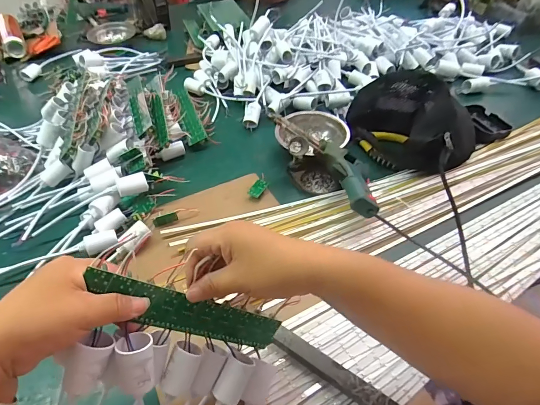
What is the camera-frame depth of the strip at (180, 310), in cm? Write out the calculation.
Edge pixels: (85, 285), (272, 338)
Physical size across the line of sight ≈ 17.9 cm
Apparent size = √((272 − 85)² + (338 − 285)²) = 194 px
Focal length ≈ 340 px
Depth = focal length × physical size ÷ apparent size = 340 × 17.9 ÷ 194 = 31.4 cm
